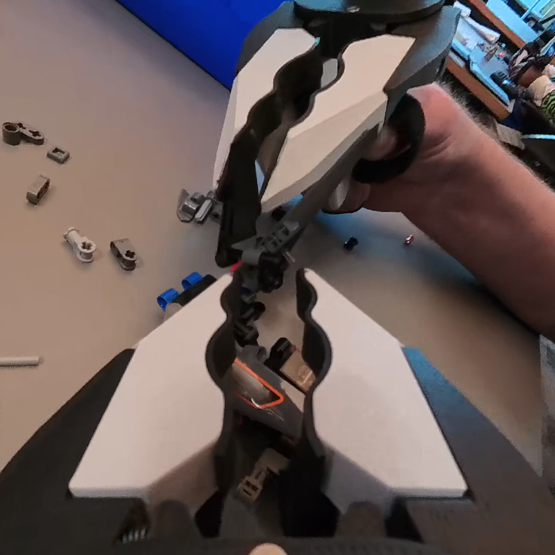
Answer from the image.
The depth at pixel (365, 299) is 258 mm.
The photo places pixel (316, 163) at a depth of 138 mm.
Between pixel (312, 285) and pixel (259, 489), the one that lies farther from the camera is pixel (259, 489).
